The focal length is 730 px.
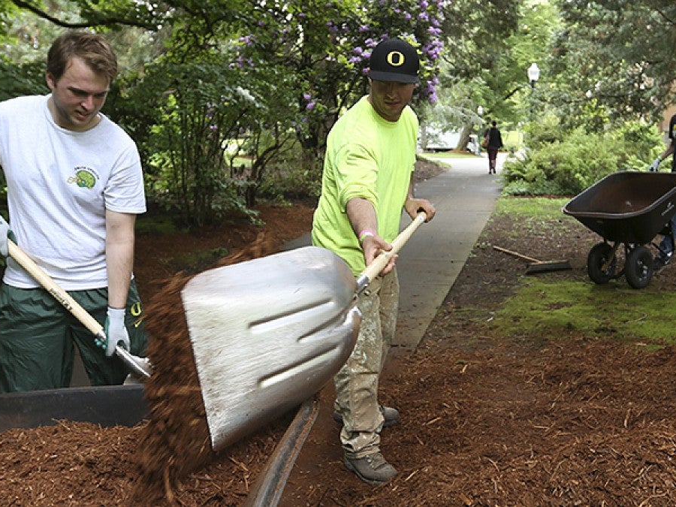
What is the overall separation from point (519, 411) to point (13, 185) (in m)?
2.65

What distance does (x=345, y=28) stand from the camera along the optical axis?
11.5 metres

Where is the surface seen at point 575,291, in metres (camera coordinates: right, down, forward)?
(2.14, 0.34, 6.53)

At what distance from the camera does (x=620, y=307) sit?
5947 mm

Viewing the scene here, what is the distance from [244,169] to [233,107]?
378 cm

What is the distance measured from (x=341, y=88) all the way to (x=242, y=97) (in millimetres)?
5284

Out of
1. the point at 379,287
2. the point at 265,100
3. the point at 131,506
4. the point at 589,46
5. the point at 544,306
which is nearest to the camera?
the point at 131,506

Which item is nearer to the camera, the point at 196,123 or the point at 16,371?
the point at 16,371

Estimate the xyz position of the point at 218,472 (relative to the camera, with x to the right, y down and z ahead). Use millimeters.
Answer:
(-303, 553, 1873)

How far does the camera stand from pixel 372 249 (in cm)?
266

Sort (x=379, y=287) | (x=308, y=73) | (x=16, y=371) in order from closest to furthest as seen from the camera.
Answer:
(x=16, y=371), (x=379, y=287), (x=308, y=73)

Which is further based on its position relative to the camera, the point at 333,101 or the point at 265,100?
the point at 333,101

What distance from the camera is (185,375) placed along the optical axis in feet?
5.91

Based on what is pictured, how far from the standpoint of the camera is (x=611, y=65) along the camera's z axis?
17.3 m

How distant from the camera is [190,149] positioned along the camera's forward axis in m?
8.11

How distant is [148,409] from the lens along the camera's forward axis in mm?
2240

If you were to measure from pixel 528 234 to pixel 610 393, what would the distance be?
6.09 meters

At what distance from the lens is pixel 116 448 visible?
2059 mm

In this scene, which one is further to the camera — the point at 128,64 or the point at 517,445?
the point at 128,64

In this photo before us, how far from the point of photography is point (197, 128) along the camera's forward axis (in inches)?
316

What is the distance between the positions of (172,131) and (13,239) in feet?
17.4

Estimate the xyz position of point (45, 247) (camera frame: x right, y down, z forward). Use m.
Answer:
(-1.02, -0.02, 2.61)

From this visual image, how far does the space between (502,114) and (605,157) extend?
23.0m
